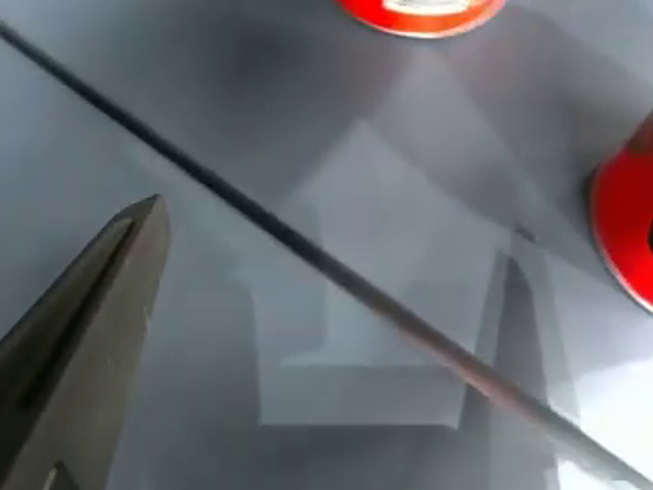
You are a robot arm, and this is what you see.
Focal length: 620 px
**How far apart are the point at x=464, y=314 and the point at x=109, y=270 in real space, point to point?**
about 10.1 centimeters

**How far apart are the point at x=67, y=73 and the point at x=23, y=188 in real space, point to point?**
about 4.4 centimeters

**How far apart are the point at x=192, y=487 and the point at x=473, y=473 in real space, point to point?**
about 7.0 centimeters

